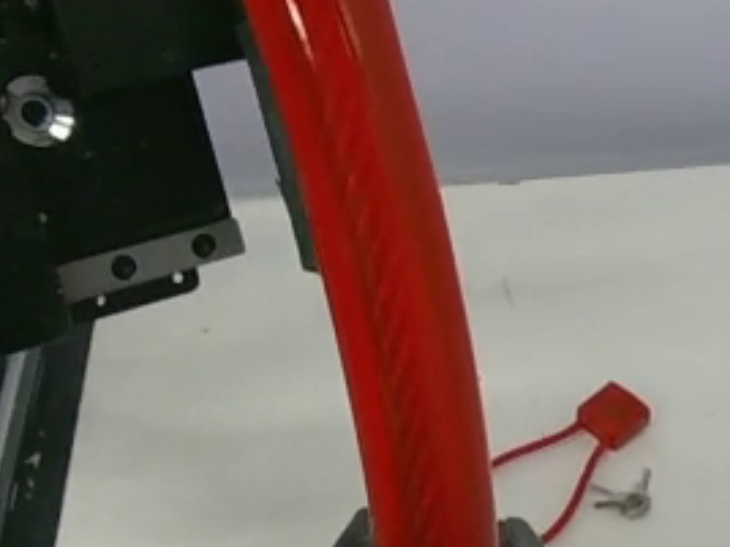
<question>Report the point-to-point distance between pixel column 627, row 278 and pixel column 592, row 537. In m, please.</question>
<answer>0.222 m.</answer>
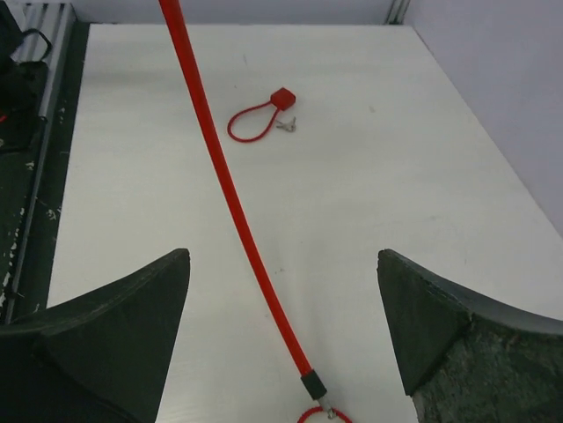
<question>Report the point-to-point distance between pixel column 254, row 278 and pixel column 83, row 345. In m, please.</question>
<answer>0.352 m.</answer>
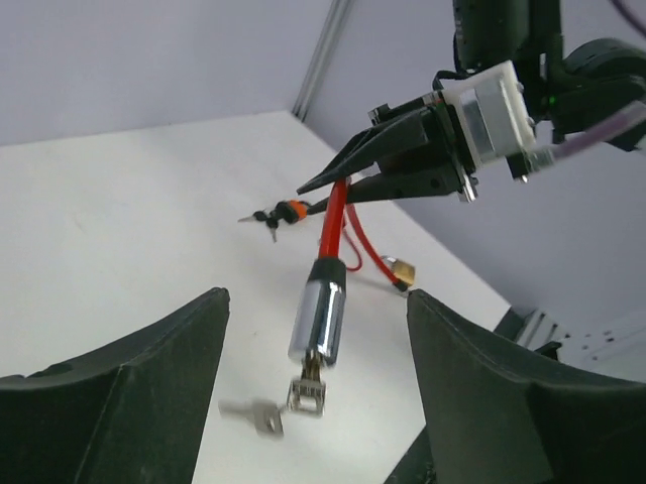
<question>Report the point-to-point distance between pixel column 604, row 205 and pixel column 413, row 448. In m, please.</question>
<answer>0.533 m.</answer>
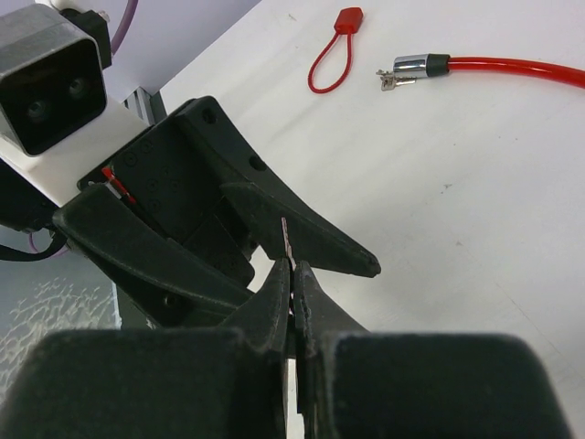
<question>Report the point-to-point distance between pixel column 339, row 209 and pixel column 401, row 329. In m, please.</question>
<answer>0.143 m.</answer>
